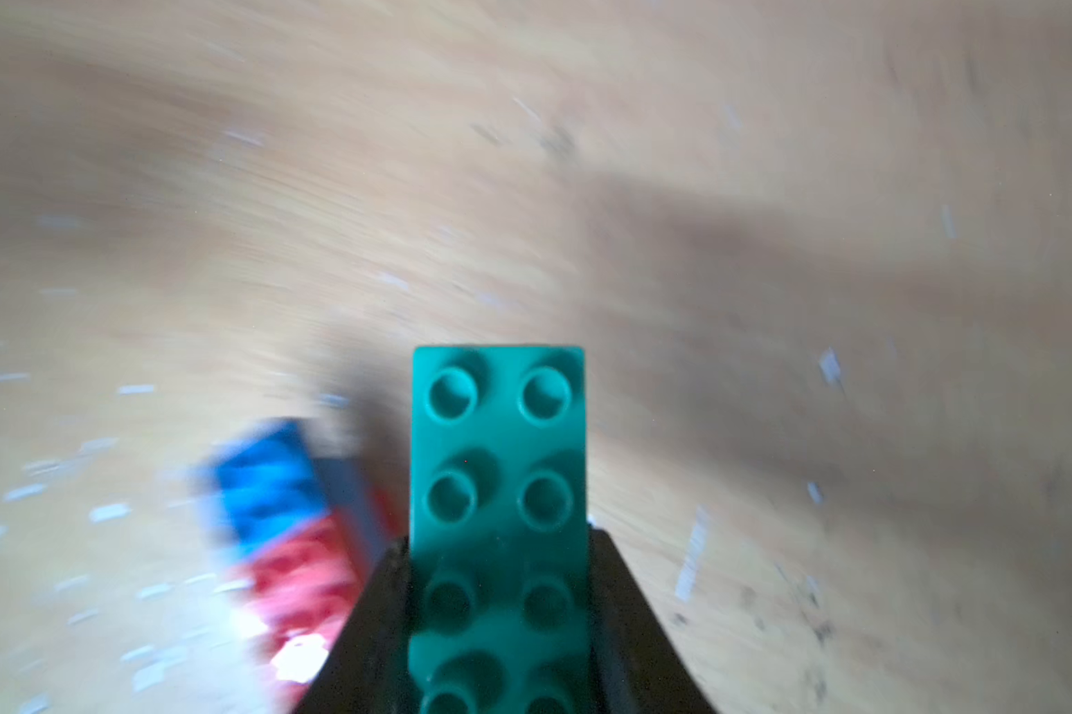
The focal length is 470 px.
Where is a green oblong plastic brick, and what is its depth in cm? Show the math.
Location: (499, 533)
Edge pixels: (410, 529), (587, 529)
Size in the image = 587 - 410 = 177 px
Physical size ≈ 3.0 cm
Distance = focal length * physical size / size in the image = 470 * 3.0 / 177 = 8.0 cm
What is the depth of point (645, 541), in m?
0.177
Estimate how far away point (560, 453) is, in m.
0.080
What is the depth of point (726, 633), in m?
0.167
